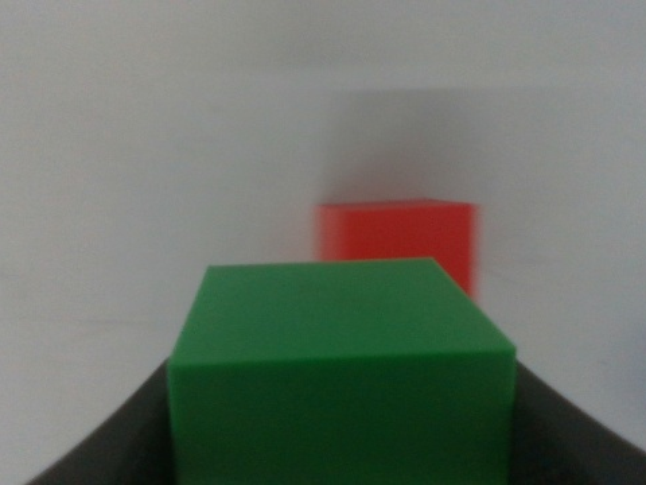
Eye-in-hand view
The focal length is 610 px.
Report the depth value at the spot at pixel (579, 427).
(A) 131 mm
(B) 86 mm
B
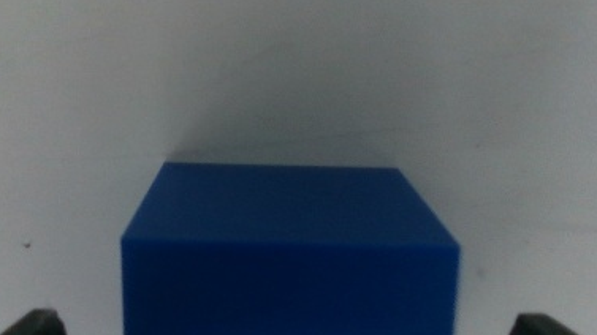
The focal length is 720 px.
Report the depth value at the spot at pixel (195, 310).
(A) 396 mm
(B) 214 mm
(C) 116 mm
C
